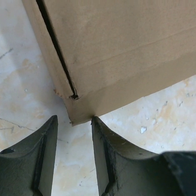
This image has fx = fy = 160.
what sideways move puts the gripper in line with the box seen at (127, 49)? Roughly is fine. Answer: 0.03 metres to the right.
